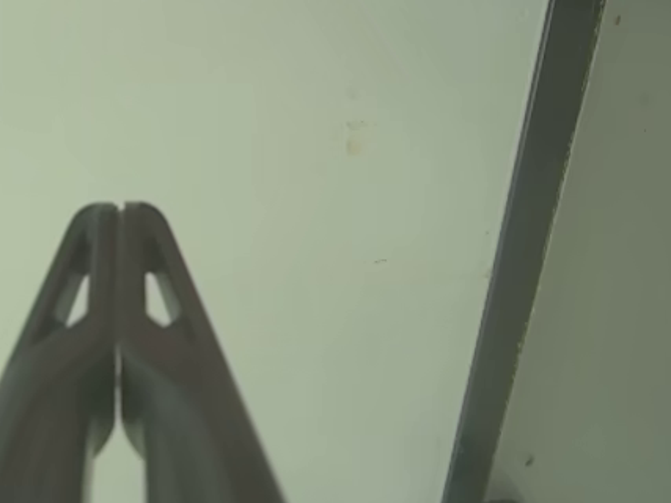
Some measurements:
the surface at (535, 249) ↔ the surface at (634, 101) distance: 17.8 cm
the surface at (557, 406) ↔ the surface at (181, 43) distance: 51.1 cm
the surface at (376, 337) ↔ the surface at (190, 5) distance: 38.7 cm
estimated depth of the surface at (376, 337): 80.5 cm
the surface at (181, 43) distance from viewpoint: 58.0 cm
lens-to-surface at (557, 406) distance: 82.5 cm
